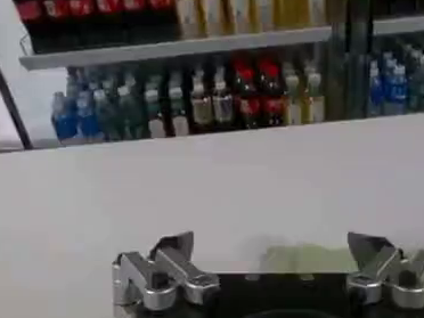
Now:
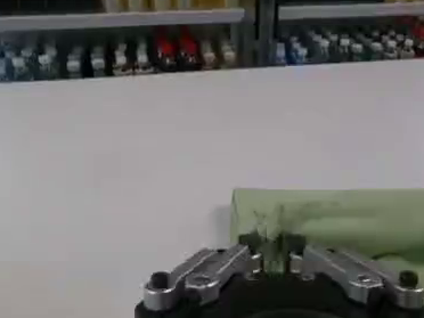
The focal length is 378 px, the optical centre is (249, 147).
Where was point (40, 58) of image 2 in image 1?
[119, 90]
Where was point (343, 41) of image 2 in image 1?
out of view
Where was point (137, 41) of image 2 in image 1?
[215, 66]
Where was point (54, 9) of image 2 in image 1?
[132, 40]
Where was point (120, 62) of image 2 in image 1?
[197, 89]
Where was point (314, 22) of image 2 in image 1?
[413, 34]
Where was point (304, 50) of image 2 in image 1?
[402, 68]
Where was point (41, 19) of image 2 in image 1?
[120, 51]
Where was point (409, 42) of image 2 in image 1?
out of view
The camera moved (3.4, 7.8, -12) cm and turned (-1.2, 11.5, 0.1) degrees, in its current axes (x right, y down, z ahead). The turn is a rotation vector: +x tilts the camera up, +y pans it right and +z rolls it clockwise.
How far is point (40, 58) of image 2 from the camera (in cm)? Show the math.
In image 1: (119, 90)
Lens distortion: small
Corrected for the turn = (119, 90) rotated by (1.2, -11.5, -0.1) degrees = (26, 76)
Shift in y = 76 - 58 = 18 px
Pixels from centre = 76 - 147 = -71 px
Depth = (focal length * move down - pixels from centre * move ahead) / shift = (378 * 7.8 - (-71) * (-12)) / 18 = (2948.4 - 852) / 18 = 2096.4 / 18 = 116.5 cm
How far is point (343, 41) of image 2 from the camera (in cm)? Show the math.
In image 1: out of view, so can't triangulate
Depth by eye: about 138.8 cm
